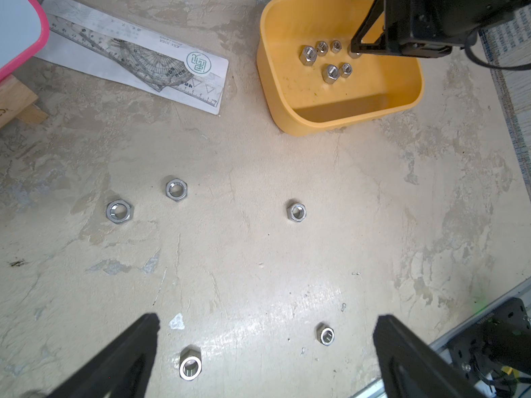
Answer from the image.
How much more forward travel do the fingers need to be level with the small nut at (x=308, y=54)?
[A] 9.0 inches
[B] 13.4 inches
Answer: B
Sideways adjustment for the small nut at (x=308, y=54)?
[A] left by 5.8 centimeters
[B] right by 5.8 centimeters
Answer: B
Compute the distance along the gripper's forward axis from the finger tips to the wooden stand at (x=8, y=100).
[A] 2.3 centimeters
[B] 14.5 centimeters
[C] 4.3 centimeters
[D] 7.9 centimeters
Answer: B
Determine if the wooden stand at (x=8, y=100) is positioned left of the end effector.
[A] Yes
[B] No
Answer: A
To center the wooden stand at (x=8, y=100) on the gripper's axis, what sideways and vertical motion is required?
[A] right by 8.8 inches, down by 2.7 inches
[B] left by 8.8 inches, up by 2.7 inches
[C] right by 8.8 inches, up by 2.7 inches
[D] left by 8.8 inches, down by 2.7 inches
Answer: B
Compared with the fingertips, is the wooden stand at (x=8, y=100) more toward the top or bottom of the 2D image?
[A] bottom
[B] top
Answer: B
